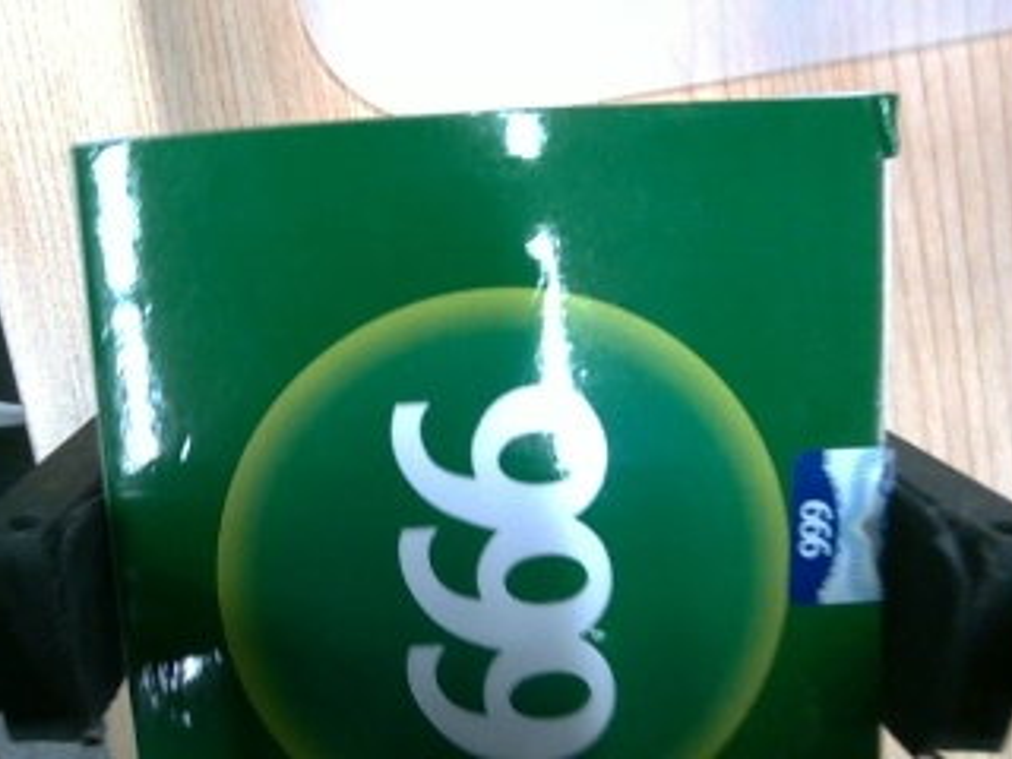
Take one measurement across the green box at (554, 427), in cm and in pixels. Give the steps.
Physical span ≈ 7.6 cm
Edges: (104, 430), (882, 425)
Span in pixels = √((882 - 104)² + (430 - 425)²) = 778 px
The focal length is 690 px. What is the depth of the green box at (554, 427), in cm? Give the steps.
Distance from the camera = focal length · physical span / span in pixels = 690 · 7.6 / 778 = 6.7 cm
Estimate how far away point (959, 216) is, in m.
0.139
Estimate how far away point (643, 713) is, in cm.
6.9
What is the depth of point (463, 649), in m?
0.068
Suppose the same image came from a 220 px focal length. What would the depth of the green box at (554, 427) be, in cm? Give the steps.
Distance from the camera = focal length · physical span / span in pixels = 220 · 7.6 / 778 = 2.1 cm
